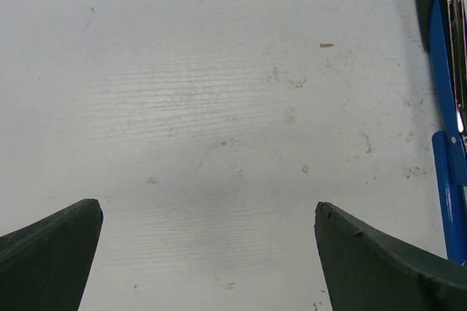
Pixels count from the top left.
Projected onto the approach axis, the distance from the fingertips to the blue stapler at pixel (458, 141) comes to 131 millimeters.
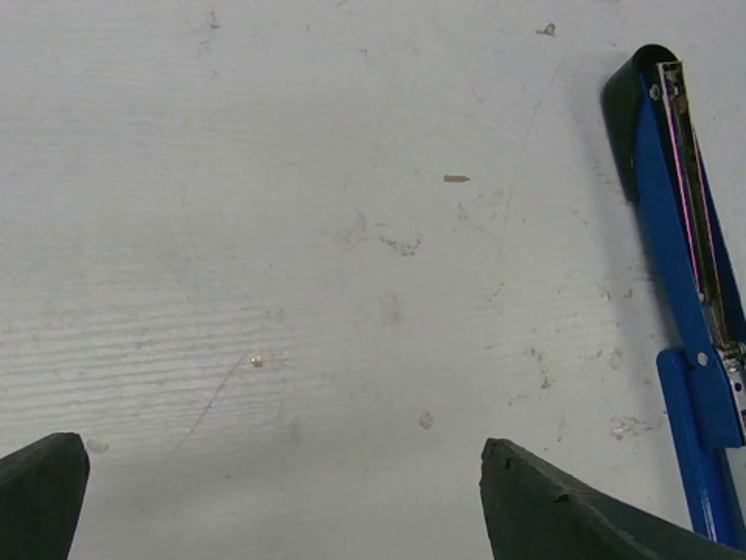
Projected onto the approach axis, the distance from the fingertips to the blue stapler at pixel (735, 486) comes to 71 millimeters.
